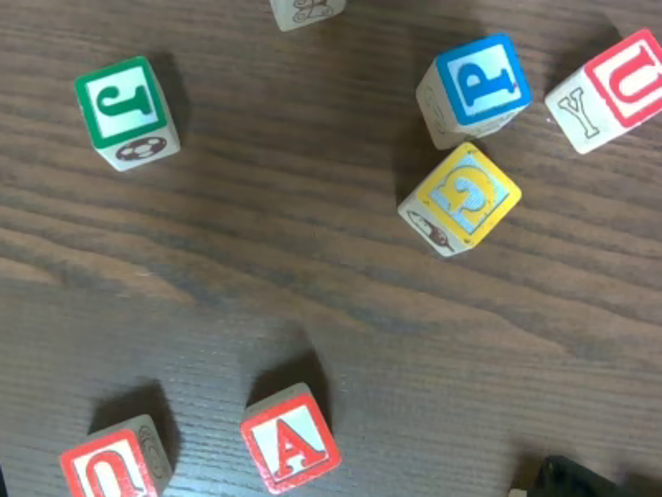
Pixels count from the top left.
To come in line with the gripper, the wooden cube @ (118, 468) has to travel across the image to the right.
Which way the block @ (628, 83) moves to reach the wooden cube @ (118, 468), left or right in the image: left.
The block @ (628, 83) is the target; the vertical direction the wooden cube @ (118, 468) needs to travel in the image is up.
